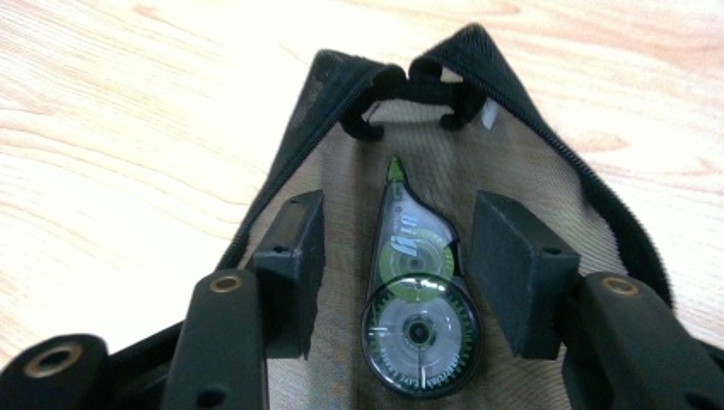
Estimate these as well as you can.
**Question:** If I'm looking through this camera, how far away is the surface at <33, 333> in cm?
**Answer:** That's 18.8 centimeters.

**Question:** Depth ordering question: the surface at <531, 378> in front of the surface at <610, 152> relative to the camera?
**Answer:** yes

**Question:** Distance of the correction tape from the lens in cm? If it isn't there, say "n/a".
**Answer:** The depth is 13.0 centimeters.

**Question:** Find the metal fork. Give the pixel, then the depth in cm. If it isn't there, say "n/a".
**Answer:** n/a

